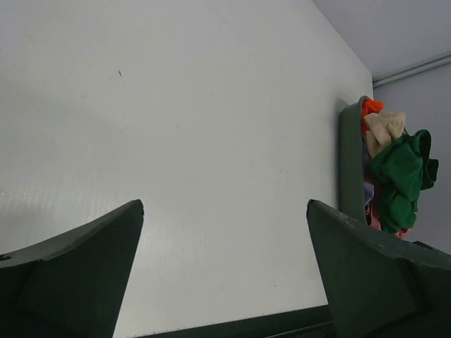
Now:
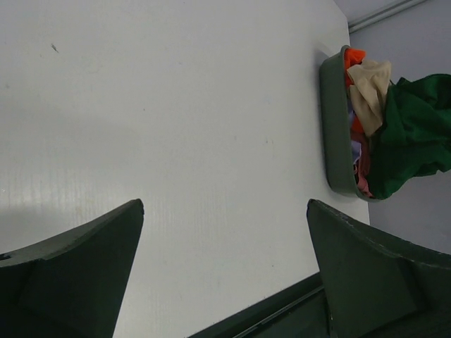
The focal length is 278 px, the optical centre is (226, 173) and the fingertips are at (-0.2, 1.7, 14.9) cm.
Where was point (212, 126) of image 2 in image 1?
[232, 150]
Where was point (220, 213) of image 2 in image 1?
[228, 227]
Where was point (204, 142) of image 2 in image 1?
[223, 162]
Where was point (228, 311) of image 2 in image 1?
[226, 317]
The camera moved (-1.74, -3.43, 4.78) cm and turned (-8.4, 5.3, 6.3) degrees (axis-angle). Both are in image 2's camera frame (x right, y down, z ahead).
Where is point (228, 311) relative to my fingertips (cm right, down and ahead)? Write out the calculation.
Same point in image 1: (226, 317)
Lens distortion: small
Without the rotation = (226, 317) rotated by (8.4, -5.3, -6.3) degrees = (214, 269)
Parallax in y = 269 − 311 = -42 px
Pixels from centre = 269 − 173 = 96 px
Depth = (focal length × move down − pixels from centre × move ahead) ÷ parallax = (278 × (-3.43) − 96 × 4.78) ÷ (-42) = (-953.54 − 458.88) ÷ (-42) = -1412.42 ÷ (-42) = 33.6 cm
Right of the camera ≈ 0.2 cm
Down from the camera ≈ 16.9 cm
Offset = (right, down, depth) − fingertips = (0.2, 16.9, 33.6) − (-0.2, 1.7, 14.9) = (0.4, 15.2, 18.7) cm
Would closing now pinch that exact spot? no
